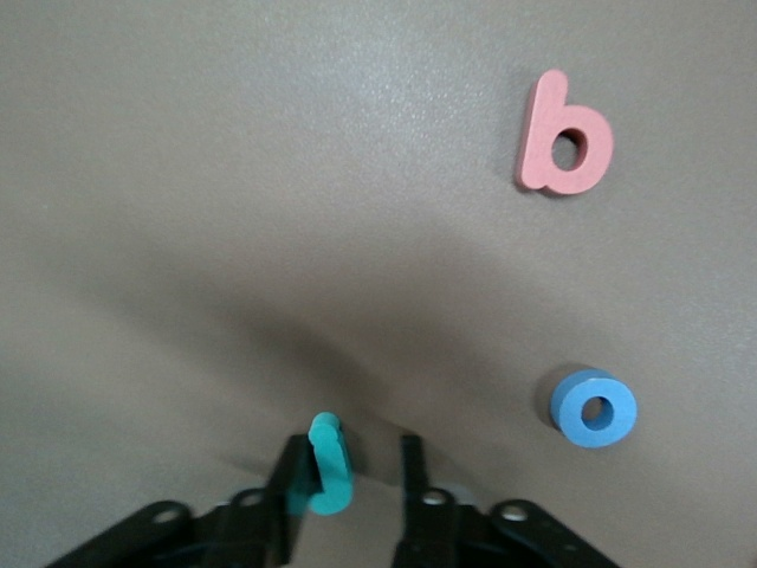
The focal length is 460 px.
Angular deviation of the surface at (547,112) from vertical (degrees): 88 deg
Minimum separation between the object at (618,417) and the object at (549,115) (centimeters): 5.7cm
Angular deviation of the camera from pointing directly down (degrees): 10 deg
